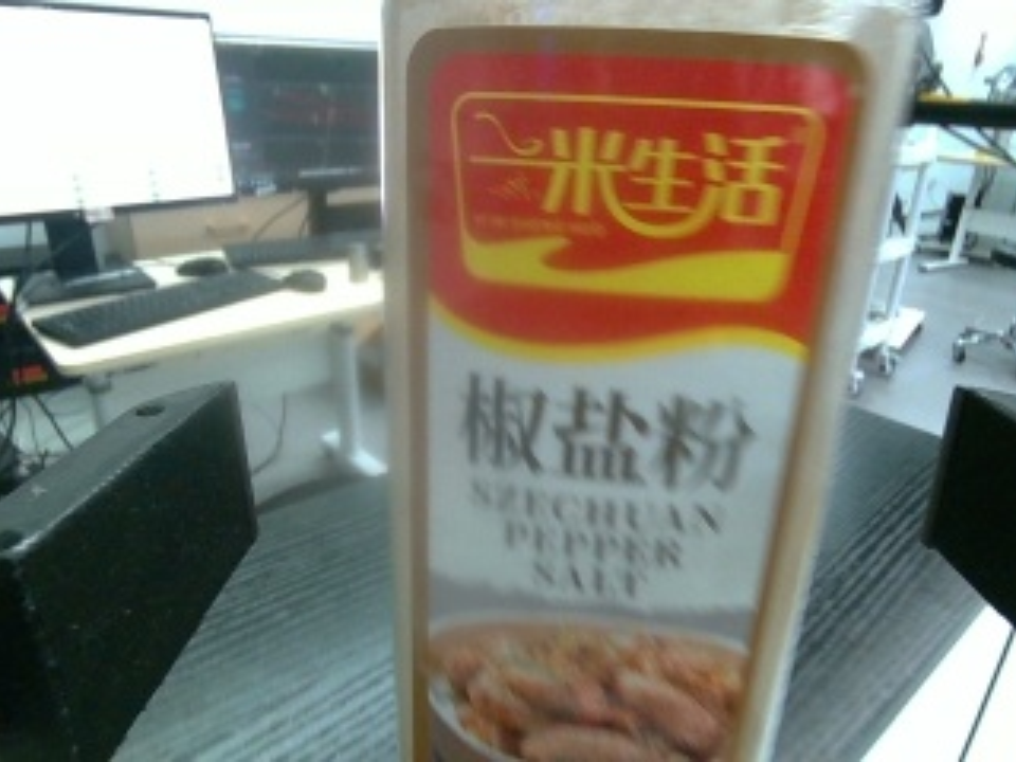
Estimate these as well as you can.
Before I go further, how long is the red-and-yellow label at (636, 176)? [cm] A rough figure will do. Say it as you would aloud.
Five centimetres.

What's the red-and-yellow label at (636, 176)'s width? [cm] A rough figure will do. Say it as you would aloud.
Three centimetres.

